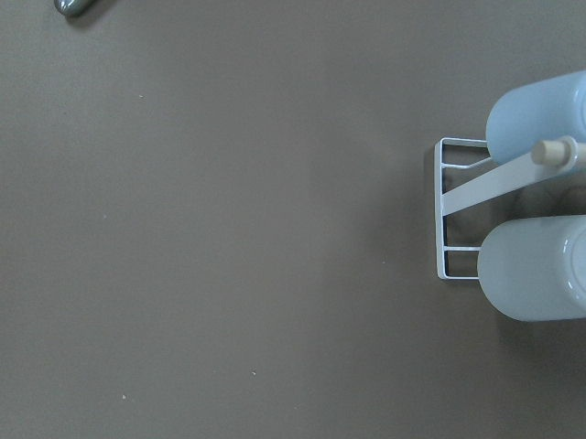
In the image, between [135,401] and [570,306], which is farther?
[135,401]

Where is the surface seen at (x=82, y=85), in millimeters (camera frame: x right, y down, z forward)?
(-194, -126, 392)

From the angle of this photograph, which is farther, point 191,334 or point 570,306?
point 191,334

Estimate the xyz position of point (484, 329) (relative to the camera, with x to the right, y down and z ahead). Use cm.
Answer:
(17.3, 9.8, 38.5)

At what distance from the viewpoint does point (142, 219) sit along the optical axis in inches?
14.86

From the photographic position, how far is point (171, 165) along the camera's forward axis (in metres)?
0.387

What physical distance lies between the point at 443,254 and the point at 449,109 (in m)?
0.144

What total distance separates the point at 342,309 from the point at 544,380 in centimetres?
19.3

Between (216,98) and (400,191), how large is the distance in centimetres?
19.3

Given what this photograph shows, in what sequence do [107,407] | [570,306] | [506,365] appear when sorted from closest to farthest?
[570,306], [107,407], [506,365]

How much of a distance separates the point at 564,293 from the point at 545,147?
84mm

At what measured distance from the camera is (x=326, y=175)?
1.301 ft

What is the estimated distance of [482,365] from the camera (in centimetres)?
38.0

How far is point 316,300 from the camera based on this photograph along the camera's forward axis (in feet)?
1.240

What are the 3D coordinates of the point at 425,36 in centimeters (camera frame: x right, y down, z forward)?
(13.2, -18.6, 42.5)

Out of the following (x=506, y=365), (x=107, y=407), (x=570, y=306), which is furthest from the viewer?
(x=506, y=365)

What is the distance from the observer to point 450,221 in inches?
15.61

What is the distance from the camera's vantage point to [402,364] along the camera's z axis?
0.374 meters

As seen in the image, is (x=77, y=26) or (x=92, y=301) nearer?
(x=92, y=301)

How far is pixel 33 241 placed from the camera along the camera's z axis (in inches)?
14.46

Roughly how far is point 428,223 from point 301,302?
139 mm

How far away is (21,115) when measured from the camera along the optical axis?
1.259ft

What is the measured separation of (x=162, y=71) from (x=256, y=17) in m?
0.106
